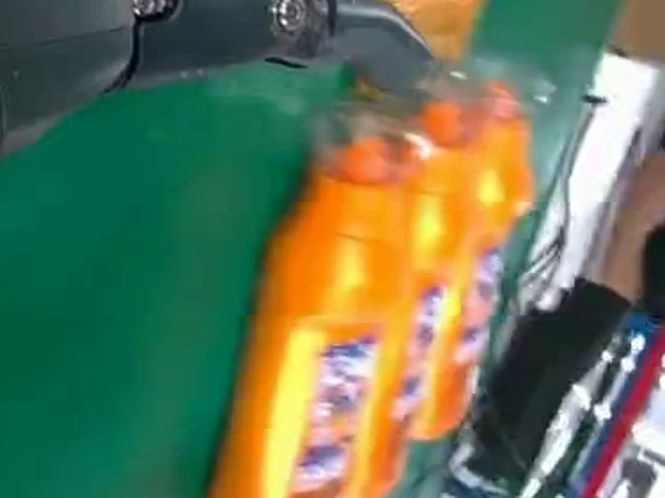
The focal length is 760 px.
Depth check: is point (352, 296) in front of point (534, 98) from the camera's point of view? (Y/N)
Y.

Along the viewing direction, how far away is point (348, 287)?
14.9 in.

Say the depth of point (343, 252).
14.8 in.

